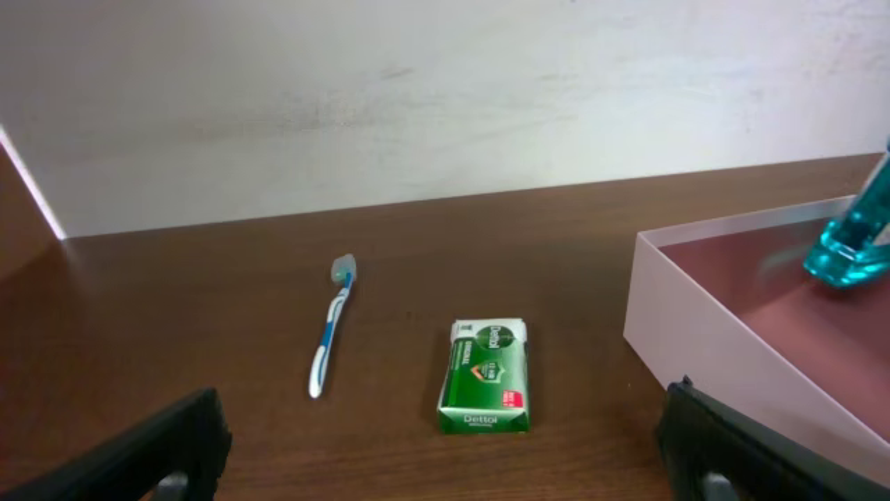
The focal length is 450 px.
Operator: Where would the teal mouthwash bottle at (848, 259) land, top or bottom, once the image is given a quarter-turn clockwise?
[a] bottom
[b] top
Robot: a
Operator: From the camera's viewpoint, on which side of the toothbrush at (344, 272) is the green packet at (483, 398) not located: left or right?
[a] left
[b] right
Robot: a
Operator: If the wrist rolled 180 degrees so the camera is upside down, would the toothbrush at (344, 272) show up to the right or left of the green packet at (483, 398)?
[a] right
[b] left
Robot: a
